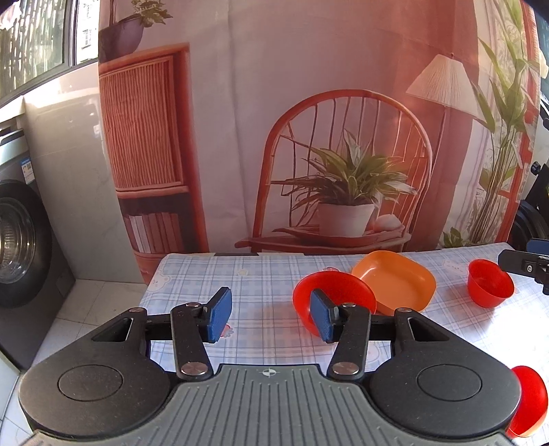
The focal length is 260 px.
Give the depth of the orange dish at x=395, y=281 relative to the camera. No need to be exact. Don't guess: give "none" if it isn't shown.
The camera is 40 cm from the orange dish at x=395, y=281.
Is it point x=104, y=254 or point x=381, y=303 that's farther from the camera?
Point x=104, y=254 is farther.
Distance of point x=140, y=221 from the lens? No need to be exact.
Depth: 51 cm.
